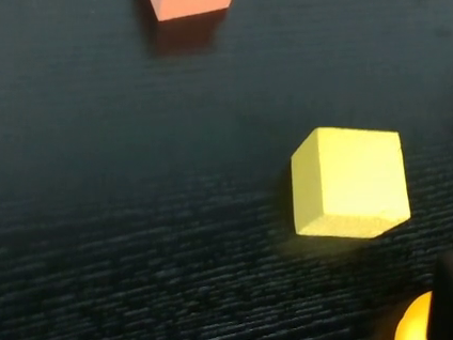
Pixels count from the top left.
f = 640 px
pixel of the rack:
rack not found
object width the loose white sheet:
no loose white sheet visible
